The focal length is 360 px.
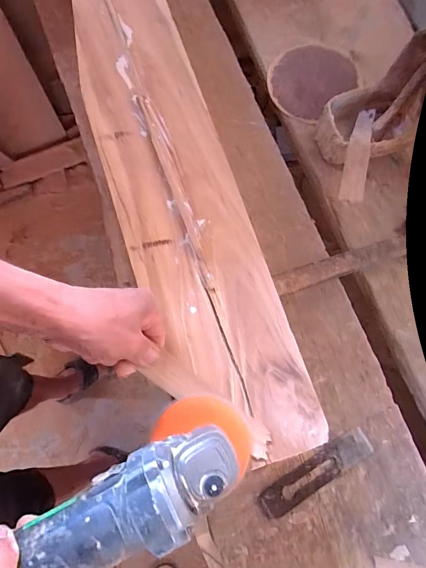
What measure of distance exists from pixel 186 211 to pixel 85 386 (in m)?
0.894

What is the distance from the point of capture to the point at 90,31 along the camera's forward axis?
0.503 m

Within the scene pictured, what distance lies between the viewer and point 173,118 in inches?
19.05

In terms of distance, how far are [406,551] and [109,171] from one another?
63.0 cm

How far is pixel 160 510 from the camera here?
253mm

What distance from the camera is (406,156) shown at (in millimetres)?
614

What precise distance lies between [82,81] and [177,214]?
229mm

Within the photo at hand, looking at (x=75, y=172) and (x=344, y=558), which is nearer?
(x=344, y=558)

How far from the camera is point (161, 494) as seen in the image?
10.06 inches

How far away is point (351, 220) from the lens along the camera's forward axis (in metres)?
0.608

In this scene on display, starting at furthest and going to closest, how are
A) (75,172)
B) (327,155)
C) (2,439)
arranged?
1. (75,172)
2. (2,439)
3. (327,155)

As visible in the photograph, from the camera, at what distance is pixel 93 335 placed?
29.0 centimetres

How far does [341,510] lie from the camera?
0.492m

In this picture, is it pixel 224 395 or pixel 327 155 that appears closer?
pixel 224 395

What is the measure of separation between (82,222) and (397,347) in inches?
45.69

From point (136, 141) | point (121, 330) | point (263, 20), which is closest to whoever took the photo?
point (121, 330)

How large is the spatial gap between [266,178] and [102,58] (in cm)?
30.8

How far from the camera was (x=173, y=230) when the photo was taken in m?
0.425

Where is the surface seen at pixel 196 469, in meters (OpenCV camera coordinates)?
(-0.013, 0.148, 0.285)

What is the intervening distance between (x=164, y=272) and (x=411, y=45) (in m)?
0.467

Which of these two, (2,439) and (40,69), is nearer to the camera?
(2,439)

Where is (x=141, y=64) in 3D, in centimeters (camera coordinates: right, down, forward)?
(-9.9, -30.2, 49.5)

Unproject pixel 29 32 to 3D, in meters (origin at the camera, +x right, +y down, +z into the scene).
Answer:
(-0.683, -0.936, 1.336)
